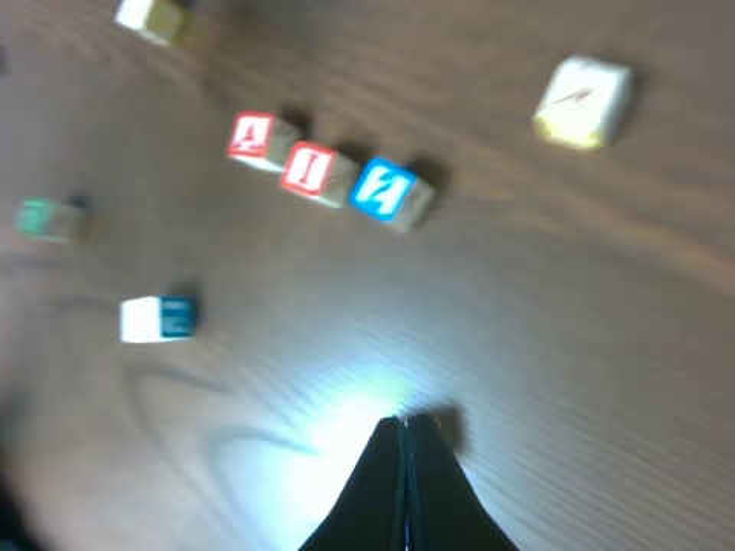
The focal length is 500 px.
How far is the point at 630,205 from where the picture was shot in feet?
0.802

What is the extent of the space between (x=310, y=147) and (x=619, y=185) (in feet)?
0.580

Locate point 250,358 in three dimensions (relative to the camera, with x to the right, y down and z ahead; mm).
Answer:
(-79, 57, 345)

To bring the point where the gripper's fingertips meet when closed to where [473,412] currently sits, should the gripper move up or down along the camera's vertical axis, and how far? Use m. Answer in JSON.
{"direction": "down", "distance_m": 0.041}

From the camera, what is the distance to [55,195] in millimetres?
470

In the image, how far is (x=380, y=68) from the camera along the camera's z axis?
32.4 cm

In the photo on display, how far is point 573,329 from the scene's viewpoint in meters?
0.251

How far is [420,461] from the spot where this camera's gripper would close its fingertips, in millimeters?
21

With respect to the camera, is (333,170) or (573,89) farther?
(333,170)

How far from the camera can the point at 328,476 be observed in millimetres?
308

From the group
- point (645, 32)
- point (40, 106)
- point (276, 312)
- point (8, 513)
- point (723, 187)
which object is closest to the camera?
point (723, 187)

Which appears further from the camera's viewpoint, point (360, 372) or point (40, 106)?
point (40, 106)

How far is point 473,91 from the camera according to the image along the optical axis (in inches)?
11.49

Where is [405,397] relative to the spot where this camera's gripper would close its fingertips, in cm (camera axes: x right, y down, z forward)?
(1.6, 3.7, 19.5)

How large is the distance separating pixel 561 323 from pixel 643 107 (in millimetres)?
120

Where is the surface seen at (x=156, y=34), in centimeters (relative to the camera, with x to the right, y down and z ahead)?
(-16.7, -19.3, 40.5)

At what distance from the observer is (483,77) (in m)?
0.290

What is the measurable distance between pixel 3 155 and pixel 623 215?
0.570 metres

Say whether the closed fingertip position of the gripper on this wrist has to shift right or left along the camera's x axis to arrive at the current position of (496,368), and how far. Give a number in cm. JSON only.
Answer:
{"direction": "right", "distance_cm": 6.5}

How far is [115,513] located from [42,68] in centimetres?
42.2

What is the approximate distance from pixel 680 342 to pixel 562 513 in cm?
10.3

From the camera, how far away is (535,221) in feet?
0.874

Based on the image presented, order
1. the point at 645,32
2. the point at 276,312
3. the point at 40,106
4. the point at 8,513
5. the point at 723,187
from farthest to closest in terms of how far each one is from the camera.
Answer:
the point at 40,106, the point at 8,513, the point at 276,312, the point at 645,32, the point at 723,187

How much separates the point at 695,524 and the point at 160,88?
46.7 cm

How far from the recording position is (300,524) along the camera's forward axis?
12.32 inches

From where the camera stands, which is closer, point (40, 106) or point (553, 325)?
point (553, 325)

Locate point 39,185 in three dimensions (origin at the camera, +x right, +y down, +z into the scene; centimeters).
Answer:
(-30.7, -8.4, 48.3)
